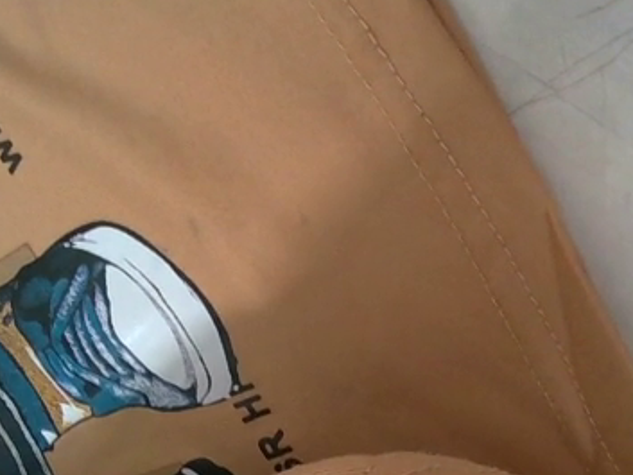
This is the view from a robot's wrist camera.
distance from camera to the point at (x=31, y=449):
19.6 centimeters.
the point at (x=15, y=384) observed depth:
19.0 centimeters.
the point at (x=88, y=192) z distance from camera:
16.2 centimeters.
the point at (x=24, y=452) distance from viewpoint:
19.8 centimeters.
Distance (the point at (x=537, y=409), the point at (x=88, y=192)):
10.7 centimeters.
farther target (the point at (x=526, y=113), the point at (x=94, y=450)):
The point at (x=94, y=450).
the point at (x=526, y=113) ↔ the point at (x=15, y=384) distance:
14.6 centimeters.
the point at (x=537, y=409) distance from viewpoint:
13.7 centimeters.
